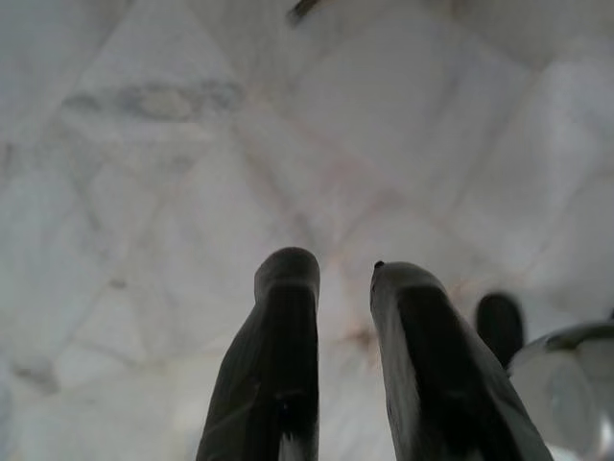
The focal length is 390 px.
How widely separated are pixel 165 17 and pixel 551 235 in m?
0.840

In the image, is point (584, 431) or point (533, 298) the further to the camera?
point (533, 298)

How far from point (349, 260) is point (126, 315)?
1.394ft

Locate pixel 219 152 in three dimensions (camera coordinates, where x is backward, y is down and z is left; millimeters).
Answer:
(-691, -140, 162)

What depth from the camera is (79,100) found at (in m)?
0.828

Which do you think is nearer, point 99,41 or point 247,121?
point 247,121

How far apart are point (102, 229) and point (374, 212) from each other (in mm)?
532

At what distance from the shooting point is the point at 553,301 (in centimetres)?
57.6

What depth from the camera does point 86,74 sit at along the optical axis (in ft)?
2.725

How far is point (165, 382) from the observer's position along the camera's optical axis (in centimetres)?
67.2

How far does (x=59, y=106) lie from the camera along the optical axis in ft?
2.739

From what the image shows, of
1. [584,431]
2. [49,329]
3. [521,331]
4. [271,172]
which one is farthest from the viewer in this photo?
[49,329]

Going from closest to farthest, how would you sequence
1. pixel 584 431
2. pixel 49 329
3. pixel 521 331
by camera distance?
pixel 584 431 → pixel 521 331 → pixel 49 329

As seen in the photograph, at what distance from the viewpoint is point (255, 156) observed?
26.58 inches

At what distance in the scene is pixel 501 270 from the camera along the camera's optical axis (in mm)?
593

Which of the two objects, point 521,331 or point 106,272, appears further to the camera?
point 106,272

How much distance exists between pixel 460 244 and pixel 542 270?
126mm

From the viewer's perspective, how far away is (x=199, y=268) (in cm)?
67.5

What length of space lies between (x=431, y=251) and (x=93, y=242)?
2.097 ft

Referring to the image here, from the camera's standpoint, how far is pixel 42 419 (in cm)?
75.9

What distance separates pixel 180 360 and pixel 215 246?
20.7 centimetres

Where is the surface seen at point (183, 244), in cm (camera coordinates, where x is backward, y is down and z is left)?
(-68.7, 2.5, 22.4)

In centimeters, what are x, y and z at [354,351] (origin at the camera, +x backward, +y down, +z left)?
(-61.4, 19.2, -7.1)
